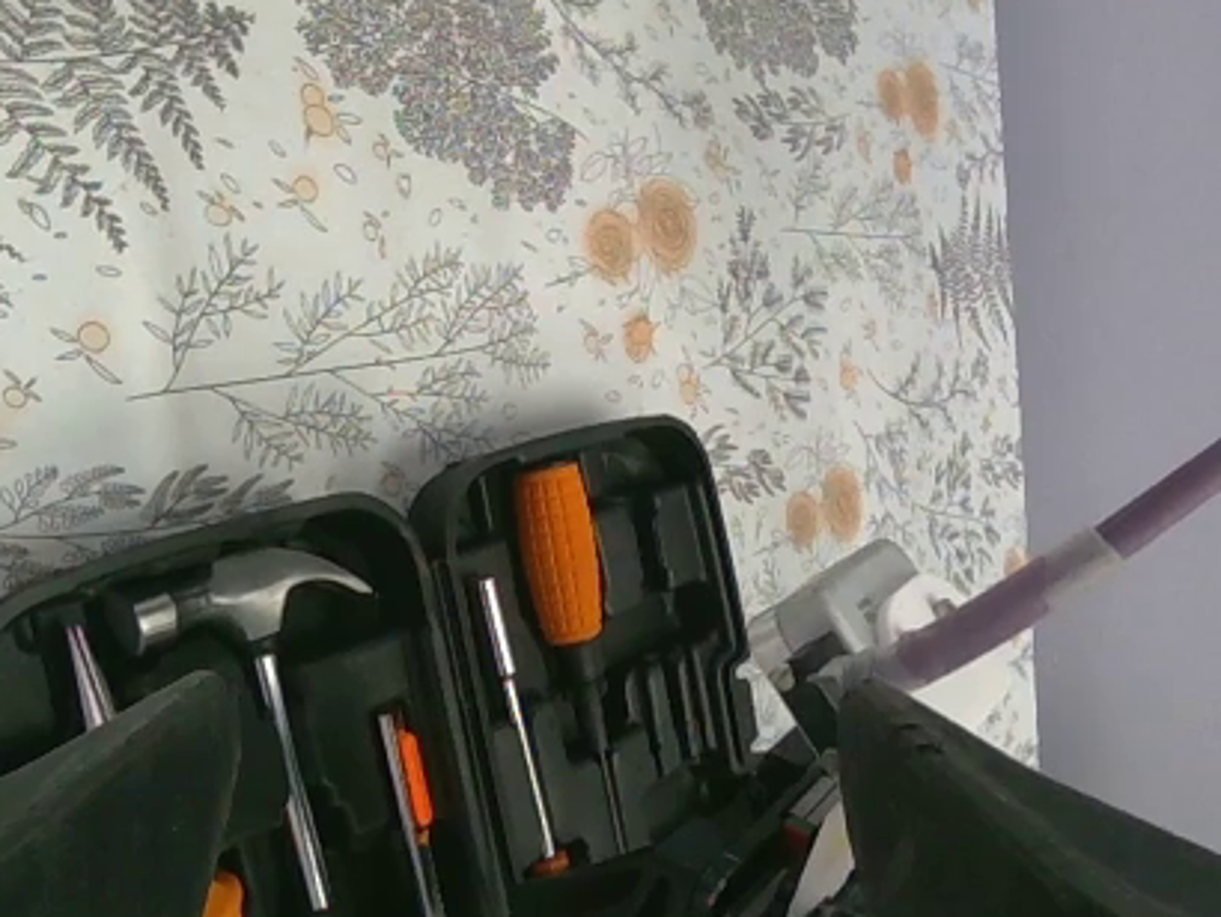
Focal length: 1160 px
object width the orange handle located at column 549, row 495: 2.6 centimeters
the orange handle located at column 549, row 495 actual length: 6.1 centimeters
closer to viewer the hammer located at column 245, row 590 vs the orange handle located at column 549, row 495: the hammer
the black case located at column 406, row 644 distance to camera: 34.9 centimeters
